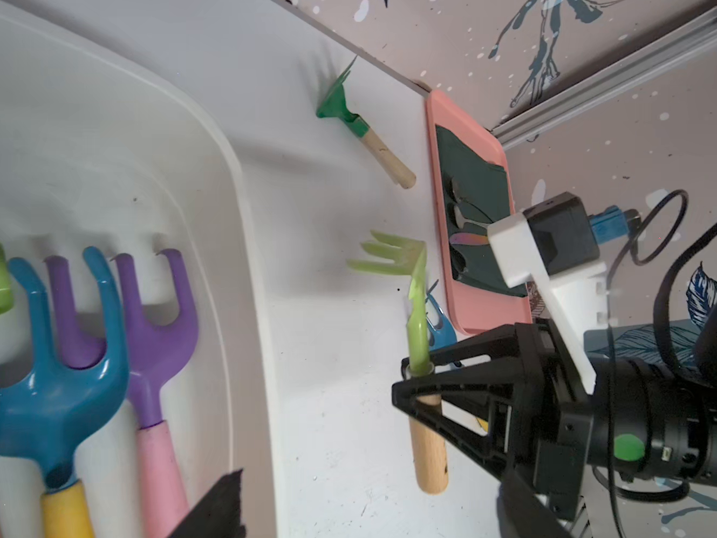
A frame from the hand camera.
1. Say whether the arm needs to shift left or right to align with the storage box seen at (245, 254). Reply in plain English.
In the photo, the storage box seen at (245, 254) is found to the left of the gripper.
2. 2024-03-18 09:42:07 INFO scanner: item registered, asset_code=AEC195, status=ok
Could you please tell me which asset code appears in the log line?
The asset code in the log line is AEC195.
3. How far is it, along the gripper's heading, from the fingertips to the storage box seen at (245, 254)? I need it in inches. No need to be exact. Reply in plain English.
The storage box seen at (245, 254) lies ahead of the gripper tips, along the gripper axis, by 6 inches.
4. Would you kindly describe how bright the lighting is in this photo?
Fairly soft and somewhat dim
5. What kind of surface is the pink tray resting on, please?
A plain white surface
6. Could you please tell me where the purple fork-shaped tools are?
The purple fork-shaped tools are in the large white container on the left.
